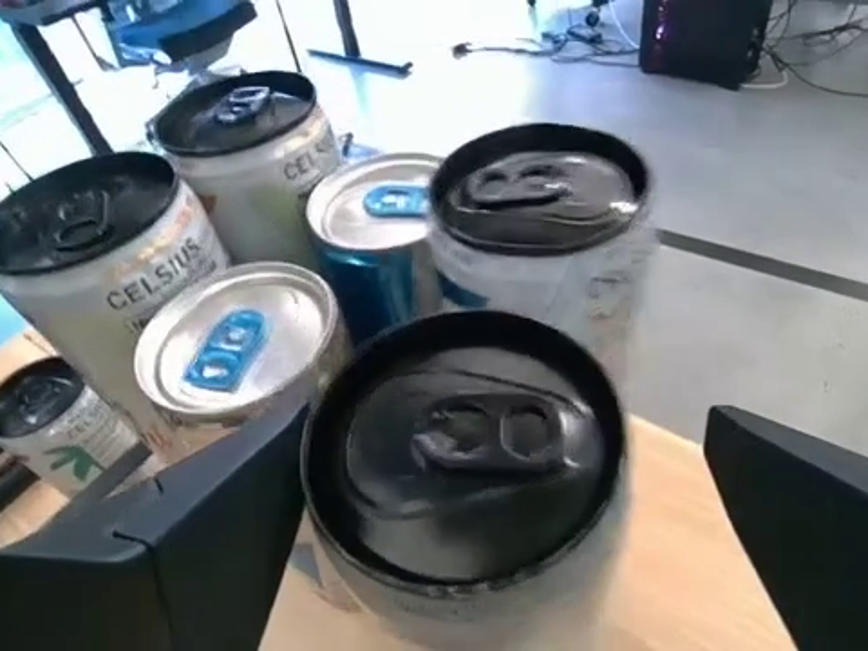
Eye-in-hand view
wrist cam says up or down from the gripper's centerline for the can at pixel x=243, y=132? Return JSON.
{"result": "up"}

What is the current distance between the fingertips and the canned beverage at pixel x=93, y=245? Give it in metres. Return JSON.
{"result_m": 0.121}

How far in the gripper's pointing direction does the can at pixel x=243, y=132 lie beyond the fingertips? Give it in metres. Return JSON.
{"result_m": 0.095}

Estimate how far the can at pixel x=243, y=132 sits to the left or right of the gripper tips. Give it in metres. Return JSON. Use signs: + is left.
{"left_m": 0.081}

